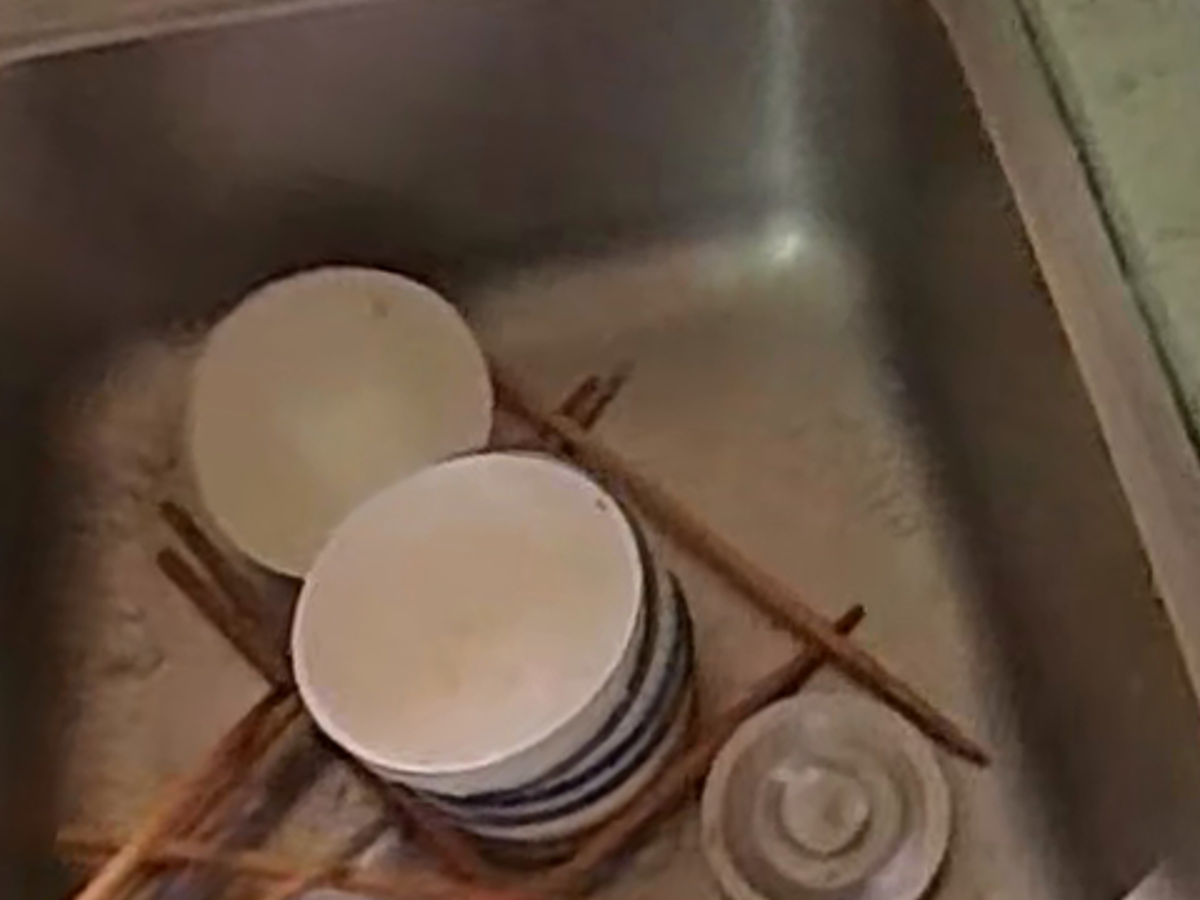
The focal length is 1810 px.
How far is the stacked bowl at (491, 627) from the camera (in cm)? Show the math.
Edge pixels: (289, 650), (692, 650)
True size ≈ 13.6 cm
Size in the image = 692 − 289 = 403 px
Distance from the camera = focal length × true size ÷ size in the image = 1810 × 13.6 ÷ 403 = 61.1 cm
